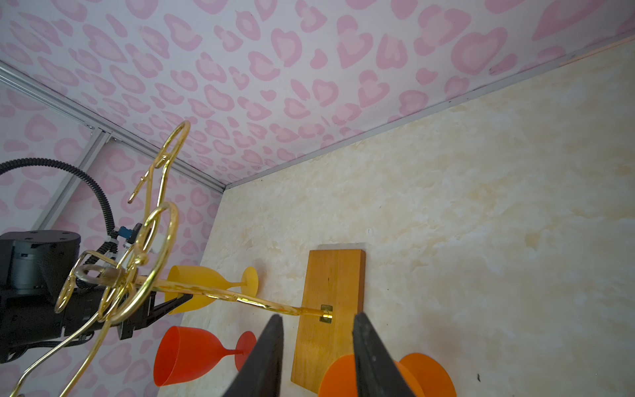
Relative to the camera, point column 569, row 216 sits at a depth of 10 inches.
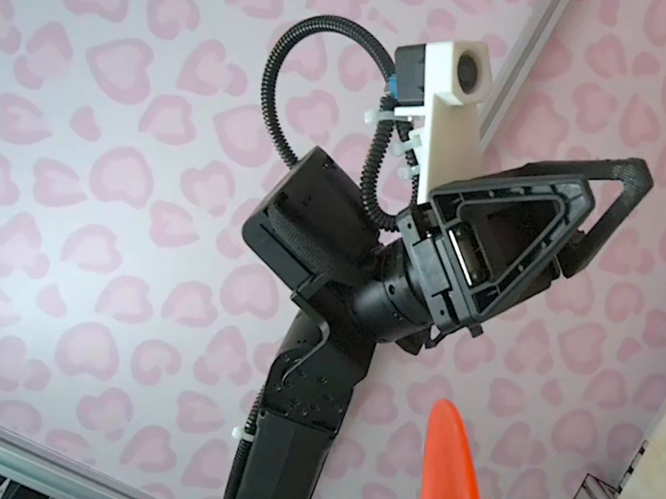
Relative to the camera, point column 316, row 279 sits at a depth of 16 inches.
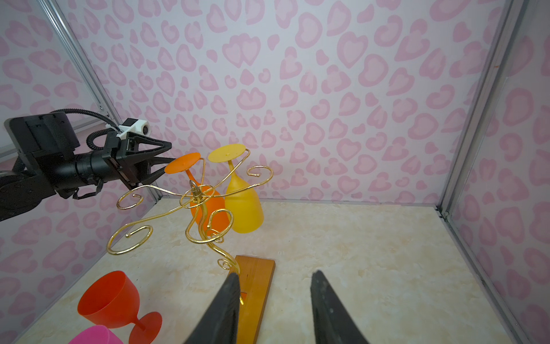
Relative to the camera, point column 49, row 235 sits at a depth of 24 inches.
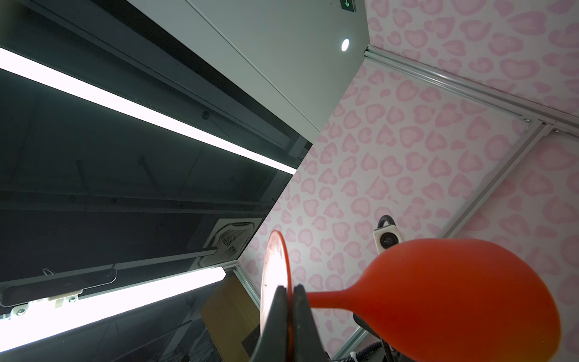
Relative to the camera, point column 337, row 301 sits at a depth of 5 inches.
